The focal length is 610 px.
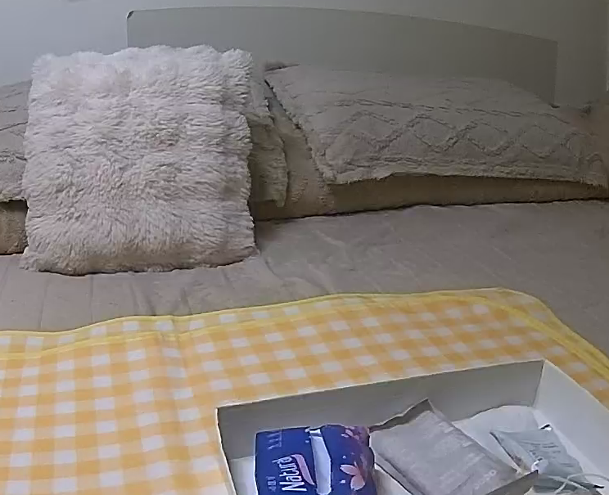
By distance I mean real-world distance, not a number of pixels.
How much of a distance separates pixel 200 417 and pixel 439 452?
0.218 m

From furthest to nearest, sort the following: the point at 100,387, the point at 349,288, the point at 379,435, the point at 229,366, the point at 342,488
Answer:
the point at 349,288 > the point at 229,366 > the point at 100,387 > the point at 379,435 > the point at 342,488

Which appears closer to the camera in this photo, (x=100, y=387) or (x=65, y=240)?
(x=100, y=387)

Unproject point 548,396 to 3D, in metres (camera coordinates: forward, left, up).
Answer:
(0.532, -0.231, -0.129)

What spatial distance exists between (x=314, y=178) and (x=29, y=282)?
53.3cm

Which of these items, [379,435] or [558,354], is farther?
[558,354]

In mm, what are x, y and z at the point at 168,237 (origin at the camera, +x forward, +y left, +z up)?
(865, 193, 17)

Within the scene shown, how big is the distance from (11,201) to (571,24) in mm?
1553

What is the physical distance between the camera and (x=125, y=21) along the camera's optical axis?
4.135 ft

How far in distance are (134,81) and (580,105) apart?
1357 mm

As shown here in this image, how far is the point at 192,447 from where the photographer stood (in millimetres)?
488

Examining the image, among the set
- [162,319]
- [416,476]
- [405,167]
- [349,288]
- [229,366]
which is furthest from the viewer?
[405,167]

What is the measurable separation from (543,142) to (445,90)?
24.7 cm

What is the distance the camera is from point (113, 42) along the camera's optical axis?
1267mm

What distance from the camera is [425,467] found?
43.0 cm

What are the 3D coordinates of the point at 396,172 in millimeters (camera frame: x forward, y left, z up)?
(1141, -172, 145)

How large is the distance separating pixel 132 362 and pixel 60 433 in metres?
0.132

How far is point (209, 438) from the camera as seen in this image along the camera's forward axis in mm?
503

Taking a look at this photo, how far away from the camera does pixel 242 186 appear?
94.2 centimetres

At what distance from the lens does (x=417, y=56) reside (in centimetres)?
149.9

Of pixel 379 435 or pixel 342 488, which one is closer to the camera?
pixel 342 488

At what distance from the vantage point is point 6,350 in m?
0.626

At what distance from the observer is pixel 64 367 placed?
1.976 ft
